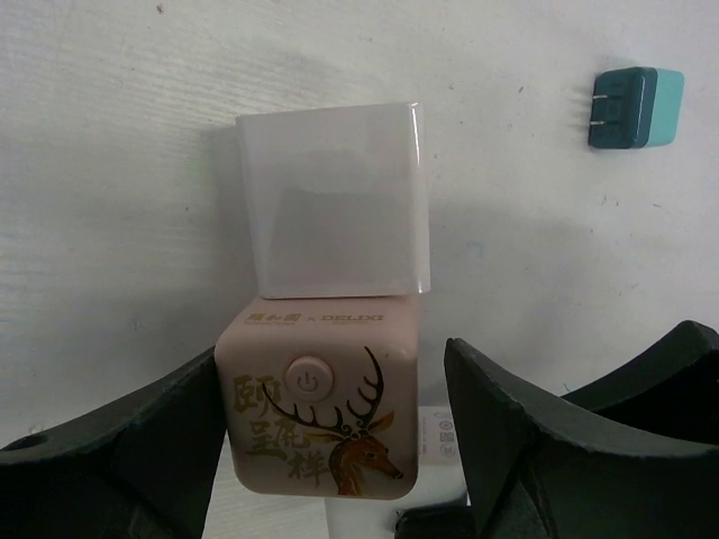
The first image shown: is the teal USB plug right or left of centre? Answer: Right.
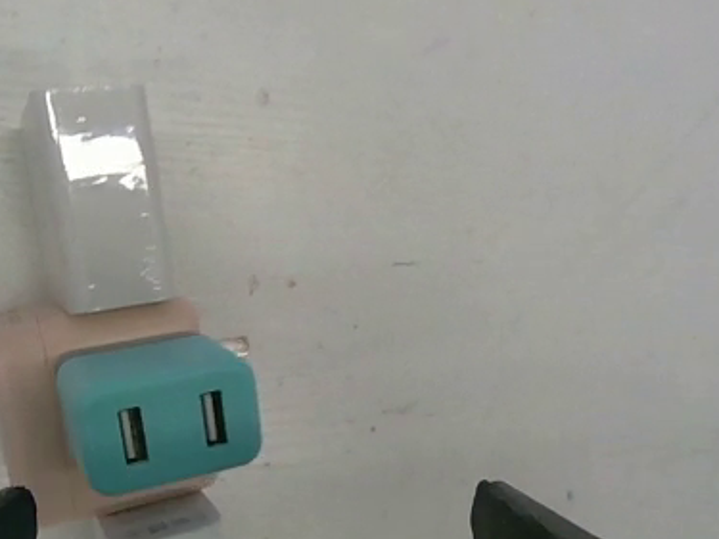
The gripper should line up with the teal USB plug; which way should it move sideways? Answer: Left.
